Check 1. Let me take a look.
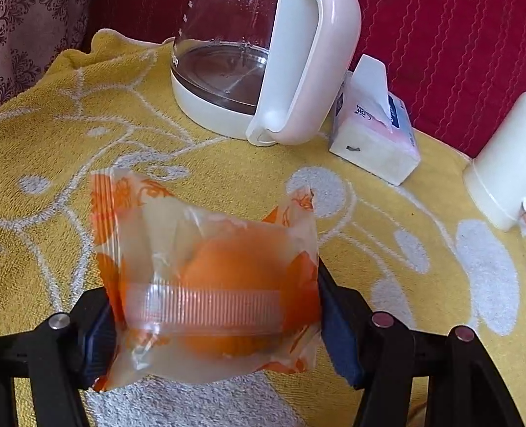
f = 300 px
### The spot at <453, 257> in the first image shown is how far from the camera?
25.8 centimetres.

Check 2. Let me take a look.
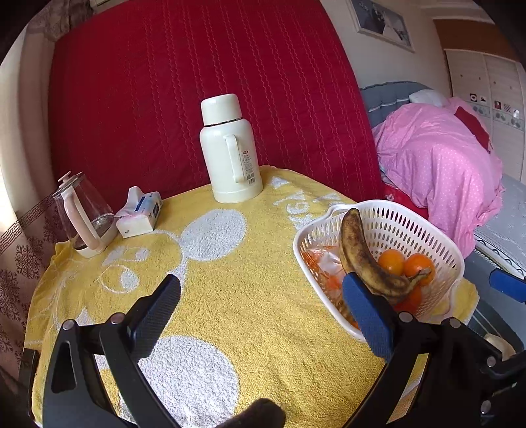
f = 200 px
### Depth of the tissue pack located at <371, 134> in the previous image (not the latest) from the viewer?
26.9 centimetres.

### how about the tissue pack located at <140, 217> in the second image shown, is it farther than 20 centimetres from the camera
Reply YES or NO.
YES.

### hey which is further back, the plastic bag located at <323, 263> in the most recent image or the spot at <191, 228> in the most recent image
The spot at <191, 228> in the most recent image.

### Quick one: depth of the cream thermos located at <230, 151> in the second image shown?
37.3 centimetres.

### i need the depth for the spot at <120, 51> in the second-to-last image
24.8 centimetres.

